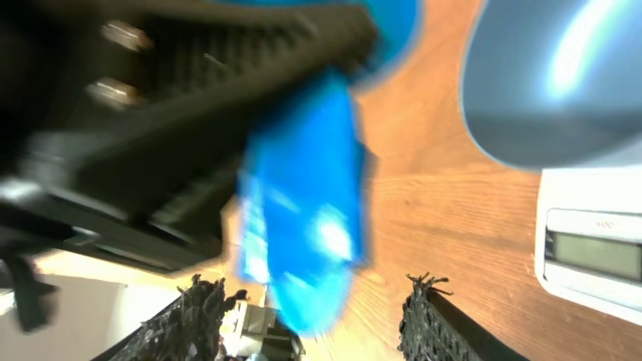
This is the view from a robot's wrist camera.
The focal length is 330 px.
Q: Tell me how far into the scene the scale near 589,202 sits, measured from the camera. Tell me briefly.
A: Depth: 8.3 inches.
Q: Need the left-right offset of the scale near 589,202 wrt the fingertips. Tell me briefly.
A: 7.0 inches to the right to line up with the scale near 589,202.
